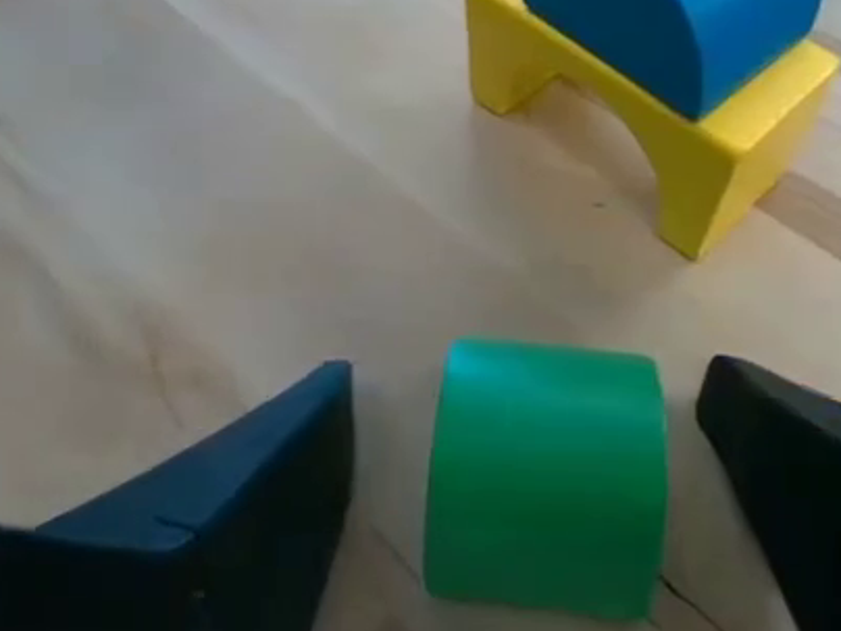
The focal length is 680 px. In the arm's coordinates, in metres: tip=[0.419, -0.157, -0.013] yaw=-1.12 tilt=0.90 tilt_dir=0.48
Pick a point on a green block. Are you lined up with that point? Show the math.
Green block: at (548, 448)
Spot straight below the gripper: (547, 389)
Error right in the image ≈ -0.002 m
Error up in the image ≈ -0.017 m
Image right, in the arm's axes = (cos(yaw), sin(yaw)) = (cos(-1.12), sin(-1.12)) = (0.436, -0.900)
Image up, in the arm's axes = (-sin(yaw), cos(yaw)) = (0.900, 0.436)
Move = error right × image right + error up × image up = -0.002 × (0.436, -0.900) + (-0.017) × (0.900, 0.436) = (-0.016, -0.006) m
Goal = tip + move = (0.419, -0.157) + (-0.016, -0.006) = (0.403, -0.163) m
Length of the move = √((-0.016)² + (-0.006)²) = 0.017 m
Lined up (within 0.02 m)? 0.017 < 0.02, so yes
